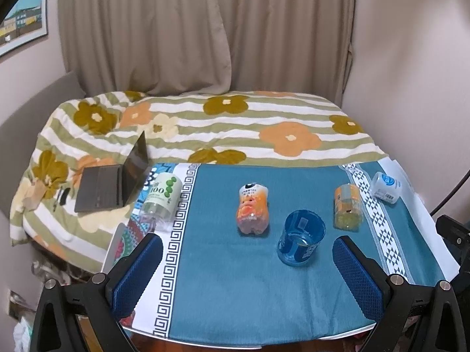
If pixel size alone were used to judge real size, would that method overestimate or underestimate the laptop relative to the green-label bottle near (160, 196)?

Underestimate

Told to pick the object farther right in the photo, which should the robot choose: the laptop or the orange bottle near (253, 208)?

The orange bottle

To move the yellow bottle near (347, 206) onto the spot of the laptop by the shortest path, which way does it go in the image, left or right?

Left

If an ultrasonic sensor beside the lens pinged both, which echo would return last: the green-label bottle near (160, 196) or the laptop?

The laptop

